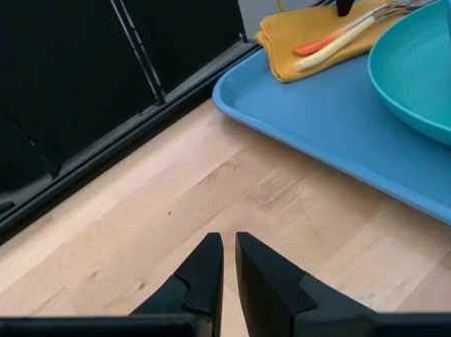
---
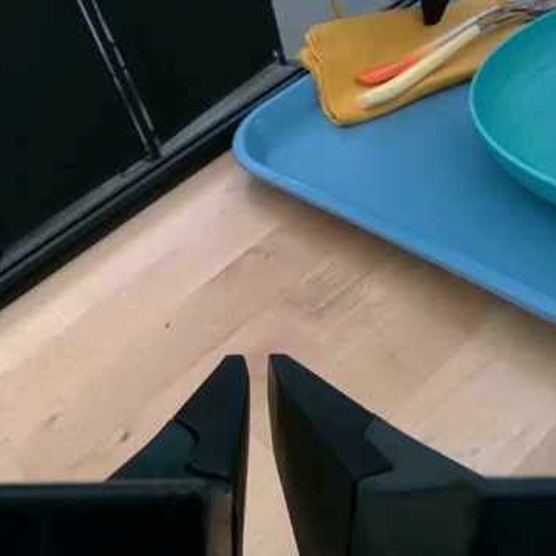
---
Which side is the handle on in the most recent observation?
right
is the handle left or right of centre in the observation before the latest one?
right
